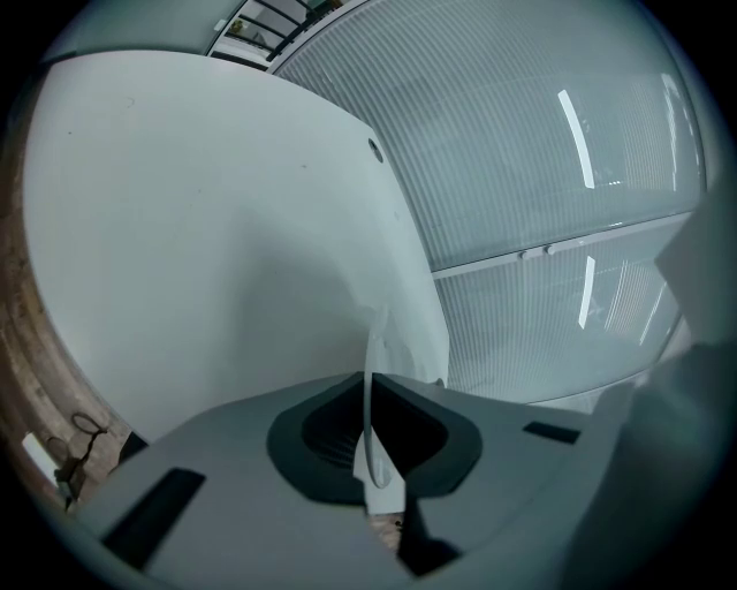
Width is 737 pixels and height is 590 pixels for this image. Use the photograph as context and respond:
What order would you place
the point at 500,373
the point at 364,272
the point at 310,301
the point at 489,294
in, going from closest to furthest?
the point at 310,301 → the point at 364,272 → the point at 489,294 → the point at 500,373

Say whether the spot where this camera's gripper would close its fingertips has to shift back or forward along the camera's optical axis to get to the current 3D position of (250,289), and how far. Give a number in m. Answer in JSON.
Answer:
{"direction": "back", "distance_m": 0.018}

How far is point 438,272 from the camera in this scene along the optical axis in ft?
2.040

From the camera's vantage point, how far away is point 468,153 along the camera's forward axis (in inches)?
15.92

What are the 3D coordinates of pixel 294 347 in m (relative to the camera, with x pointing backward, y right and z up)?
(-0.110, -0.051, -0.037)

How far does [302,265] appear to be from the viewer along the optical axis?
0.129 m

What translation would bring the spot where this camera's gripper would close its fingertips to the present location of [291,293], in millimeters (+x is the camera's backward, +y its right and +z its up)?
(-7, -62, 53)

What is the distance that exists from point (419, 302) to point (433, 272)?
297 mm

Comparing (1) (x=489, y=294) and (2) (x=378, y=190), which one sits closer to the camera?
(2) (x=378, y=190)

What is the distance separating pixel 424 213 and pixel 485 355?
759 millimetres

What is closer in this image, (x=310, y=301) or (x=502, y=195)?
(x=310, y=301)

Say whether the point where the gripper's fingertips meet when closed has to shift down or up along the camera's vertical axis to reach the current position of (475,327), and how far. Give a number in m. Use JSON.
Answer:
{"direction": "down", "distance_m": 0.110}

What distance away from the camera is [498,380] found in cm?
83.8

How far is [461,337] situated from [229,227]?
90.6 cm

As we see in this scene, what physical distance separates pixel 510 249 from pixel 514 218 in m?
0.111

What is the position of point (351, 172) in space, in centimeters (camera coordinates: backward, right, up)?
(-22.7, -2.6, 17.8)

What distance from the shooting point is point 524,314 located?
592 millimetres

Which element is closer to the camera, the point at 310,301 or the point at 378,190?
the point at 310,301

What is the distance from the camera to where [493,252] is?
1.771 ft

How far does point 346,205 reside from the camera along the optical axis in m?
0.197

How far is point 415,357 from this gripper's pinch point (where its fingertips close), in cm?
21.1

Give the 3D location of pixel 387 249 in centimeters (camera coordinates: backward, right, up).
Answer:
(-28.0, 3.0, 7.1)

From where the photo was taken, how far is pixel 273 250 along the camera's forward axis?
0.109 meters

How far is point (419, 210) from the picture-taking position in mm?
560

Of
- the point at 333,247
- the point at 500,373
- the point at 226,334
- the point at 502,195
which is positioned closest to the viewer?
the point at 226,334

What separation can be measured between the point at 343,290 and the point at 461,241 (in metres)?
0.562

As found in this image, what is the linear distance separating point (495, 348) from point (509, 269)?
0.428m
